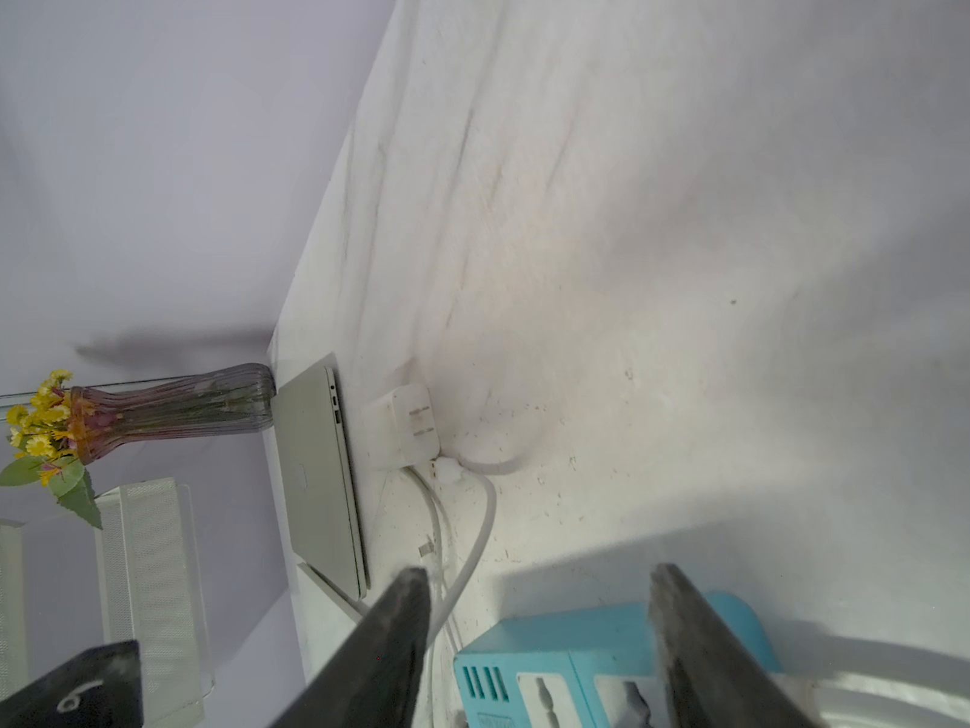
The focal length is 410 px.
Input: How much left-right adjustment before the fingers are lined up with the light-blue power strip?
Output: right by 4 millimetres
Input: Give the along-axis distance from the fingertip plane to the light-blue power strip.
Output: ~28 millimetres
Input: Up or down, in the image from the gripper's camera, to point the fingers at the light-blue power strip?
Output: down
